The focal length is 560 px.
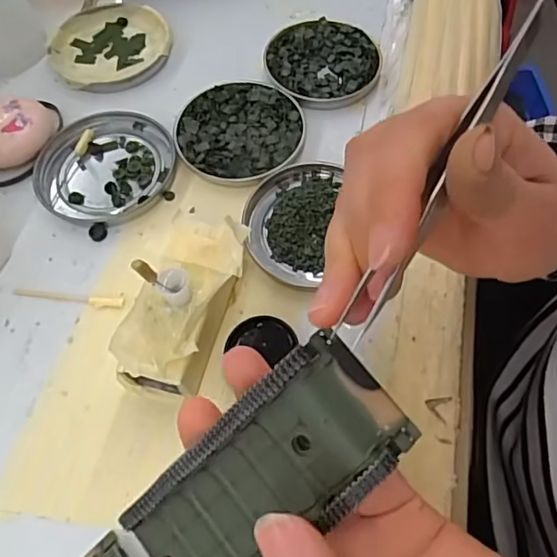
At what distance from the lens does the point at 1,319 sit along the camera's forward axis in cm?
30.6

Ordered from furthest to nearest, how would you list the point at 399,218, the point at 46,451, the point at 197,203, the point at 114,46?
the point at 114,46
the point at 197,203
the point at 46,451
the point at 399,218

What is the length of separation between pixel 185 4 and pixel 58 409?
29.8 centimetres

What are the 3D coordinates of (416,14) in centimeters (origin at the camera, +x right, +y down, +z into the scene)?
(10.3, -19.8, 38.2)

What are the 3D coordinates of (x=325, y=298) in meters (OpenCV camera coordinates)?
(0.015, 0.005, 0.174)

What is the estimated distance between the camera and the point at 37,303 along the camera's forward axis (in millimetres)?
308

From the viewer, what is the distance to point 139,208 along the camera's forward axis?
0.325m

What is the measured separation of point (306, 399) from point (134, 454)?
131 mm

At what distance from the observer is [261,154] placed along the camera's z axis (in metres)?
0.334

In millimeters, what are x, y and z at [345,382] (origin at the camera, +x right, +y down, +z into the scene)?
(21, 29, 172)

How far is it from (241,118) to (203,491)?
0.761ft

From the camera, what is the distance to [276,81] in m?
0.353

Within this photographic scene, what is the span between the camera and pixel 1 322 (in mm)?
305

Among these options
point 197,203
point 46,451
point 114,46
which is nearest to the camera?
point 46,451

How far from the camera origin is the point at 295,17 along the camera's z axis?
394 millimetres

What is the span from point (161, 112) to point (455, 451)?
263 millimetres

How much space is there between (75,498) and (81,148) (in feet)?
0.632

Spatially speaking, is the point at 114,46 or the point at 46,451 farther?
the point at 114,46

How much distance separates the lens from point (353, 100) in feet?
1.142

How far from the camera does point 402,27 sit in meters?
0.381

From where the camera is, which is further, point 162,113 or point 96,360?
point 162,113

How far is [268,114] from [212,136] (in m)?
0.037

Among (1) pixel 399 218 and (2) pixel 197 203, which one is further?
(2) pixel 197 203
